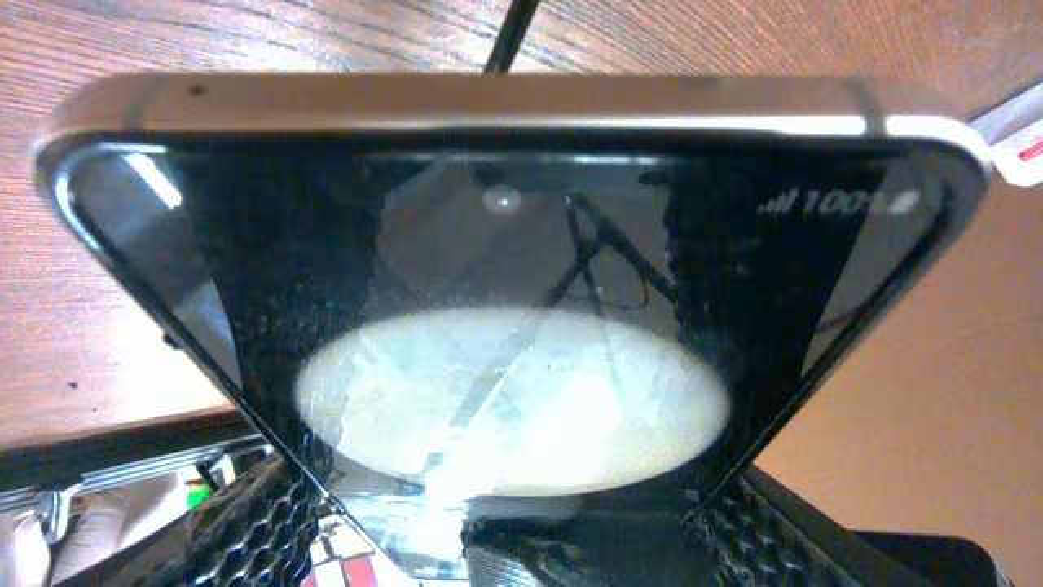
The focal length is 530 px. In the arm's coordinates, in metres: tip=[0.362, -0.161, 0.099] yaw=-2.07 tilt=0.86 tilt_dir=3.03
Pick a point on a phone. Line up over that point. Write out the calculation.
Phone: pixel (519, 284)
Spot straight below the gripper: (516, 482)
Gap right in the picture ≈ 0.008 m
Gap up in the picture ≈ 0.045 m
Picture right, in the arm's axes = (cos(yaw), sin(yaw)) = (cos(-2.07), sin(-2.07)) = (-0.479, -0.878)
Picture up, in the arm's axes = (-sin(yaw), cos(yaw)) = (0.878, -0.479)
Move = gap right · picture right + gap up · picture up = 0.008 · (-0.479, -0.878) + 0.045 · (0.878, -0.479) = (0.036, -0.029) m
Goal = tip + move = (0.362, -0.161) + (0.036, -0.029) = (0.398, -0.190) m
Length of the move = √(0.036² + (-0.029)²) = 0.046 m
Already lined up (within 0.02 m)? 0.046 ≥ 0.02, so no
